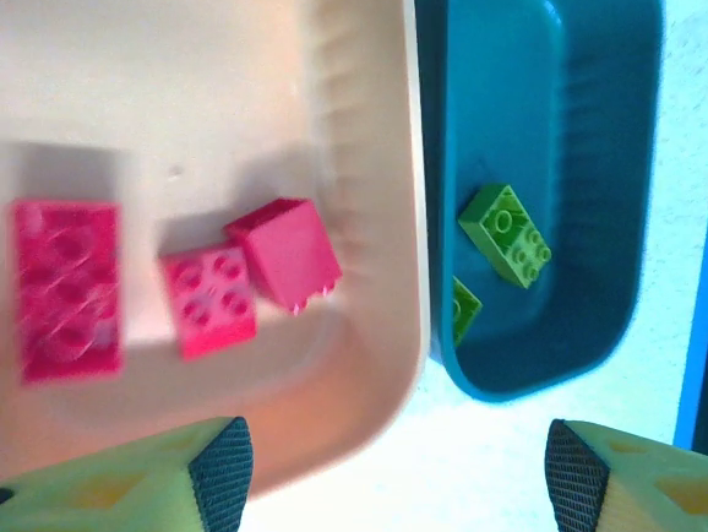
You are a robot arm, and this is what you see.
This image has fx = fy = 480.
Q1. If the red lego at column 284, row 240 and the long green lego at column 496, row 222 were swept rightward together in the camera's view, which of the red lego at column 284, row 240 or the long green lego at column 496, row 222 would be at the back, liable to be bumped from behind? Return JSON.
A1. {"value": "the red lego"}

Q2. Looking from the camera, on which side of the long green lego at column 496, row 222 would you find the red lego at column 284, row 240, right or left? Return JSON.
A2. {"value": "left"}

